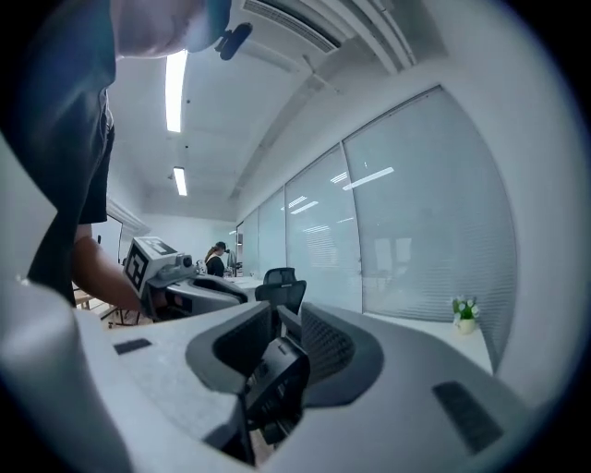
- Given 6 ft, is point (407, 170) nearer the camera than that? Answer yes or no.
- Yes.
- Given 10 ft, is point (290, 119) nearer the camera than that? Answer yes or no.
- Yes.
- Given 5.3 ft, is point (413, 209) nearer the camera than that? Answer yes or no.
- Yes.
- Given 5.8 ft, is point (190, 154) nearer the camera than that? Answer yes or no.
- No.
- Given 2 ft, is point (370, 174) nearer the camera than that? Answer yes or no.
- No.
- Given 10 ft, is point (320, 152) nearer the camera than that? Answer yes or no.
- Yes.
